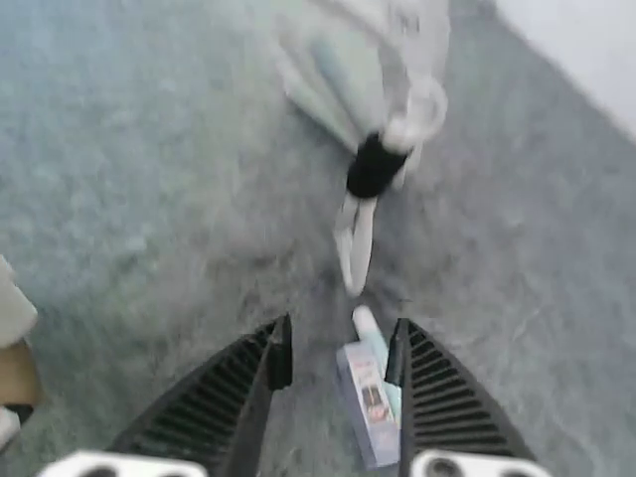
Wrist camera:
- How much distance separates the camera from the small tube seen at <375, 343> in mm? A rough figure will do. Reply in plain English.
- That's 243 mm.
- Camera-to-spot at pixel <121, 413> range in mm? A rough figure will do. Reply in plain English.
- Roughly 213 mm from the viewpoint.
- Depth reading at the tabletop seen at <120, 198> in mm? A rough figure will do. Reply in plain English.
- The depth is 266 mm.
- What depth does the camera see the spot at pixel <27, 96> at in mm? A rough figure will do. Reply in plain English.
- It's about 284 mm away.
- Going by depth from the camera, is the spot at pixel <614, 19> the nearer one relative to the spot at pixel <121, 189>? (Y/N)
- N
